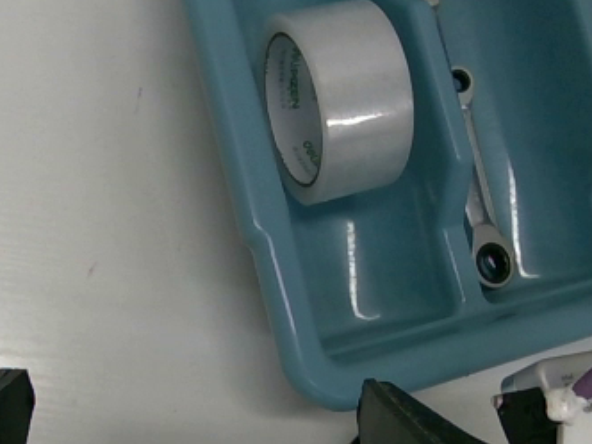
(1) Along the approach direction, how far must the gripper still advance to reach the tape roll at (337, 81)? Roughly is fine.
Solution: 0.21 m
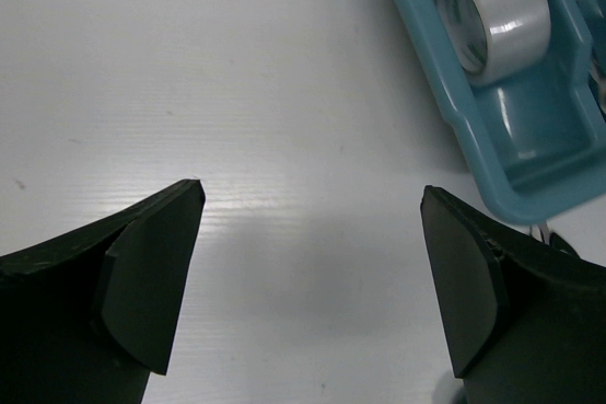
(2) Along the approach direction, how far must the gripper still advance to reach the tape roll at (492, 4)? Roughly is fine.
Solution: 0.18 m
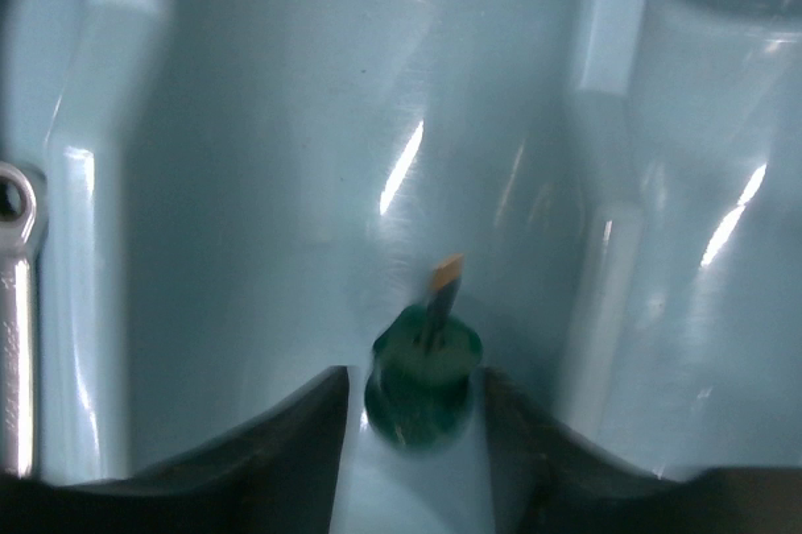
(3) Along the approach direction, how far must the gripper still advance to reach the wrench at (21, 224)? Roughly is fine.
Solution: 0.04 m
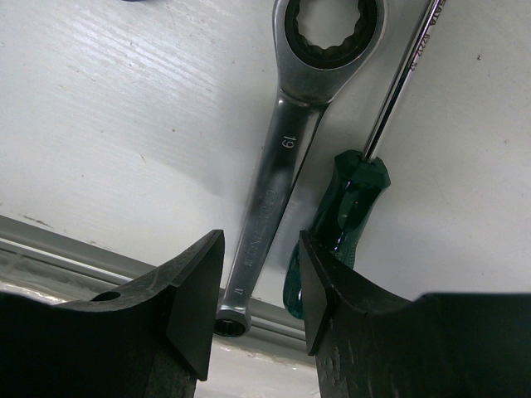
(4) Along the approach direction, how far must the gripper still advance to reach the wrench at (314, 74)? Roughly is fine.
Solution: 0.02 m
